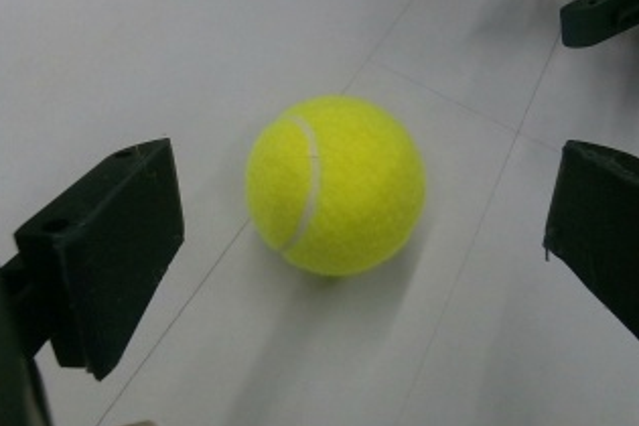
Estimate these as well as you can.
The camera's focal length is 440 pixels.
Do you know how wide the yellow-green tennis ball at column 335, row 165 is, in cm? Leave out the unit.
6.1
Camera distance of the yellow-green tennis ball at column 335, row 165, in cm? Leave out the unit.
13.9
